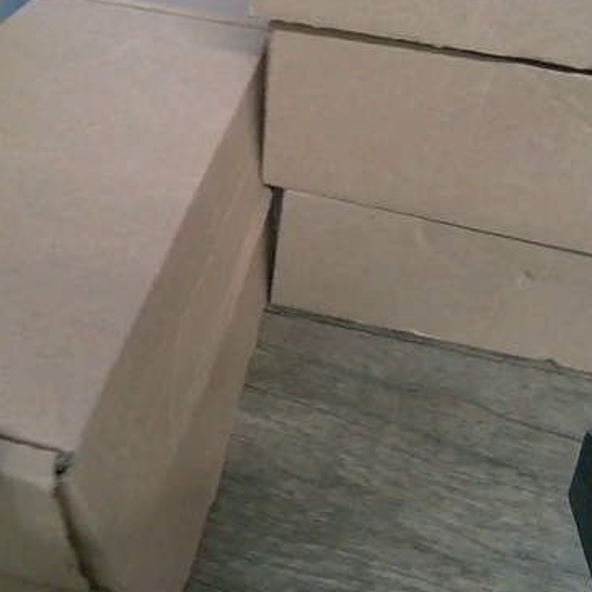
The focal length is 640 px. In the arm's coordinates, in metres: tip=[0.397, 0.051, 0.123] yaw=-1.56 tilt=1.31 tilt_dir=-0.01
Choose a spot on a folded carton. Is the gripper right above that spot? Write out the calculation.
Folded carton: at (26, 255)
Where the gripper would land: (276, 503)
Offset right in the picture ≈ -0.053 m
Offset up in the picture ≈ 0.052 m
Picture right, in the arm's axes = (cos(yaw), sin(yaw)) = (cos(-1.56), sin(-1.56)) = (0.011, -1.000)
Picture up, in the arm's axes = (-sin(yaw), cos(yaw)) = (1.000, 0.011)
Move = offset right × picture right + offset up × picture up = -0.053 × (0.011, -1.000) + 0.052 × (1.000, 0.011) = (0.051, 0.054) m
New position = tip + move = (0.397, 0.051) + (0.051, 0.054) = (0.448, 0.105) m
Length of the move = √(0.051² + 0.054²) = 0.074 m
Lined up (within 0.02 m)? 0.074 ≥ 0.02, so no
